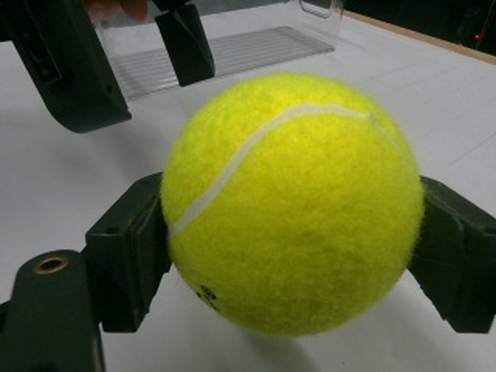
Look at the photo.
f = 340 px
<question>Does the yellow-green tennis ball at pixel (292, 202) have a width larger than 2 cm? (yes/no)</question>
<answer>Yes.</answer>
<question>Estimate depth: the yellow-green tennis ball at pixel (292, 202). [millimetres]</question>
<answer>51</answer>
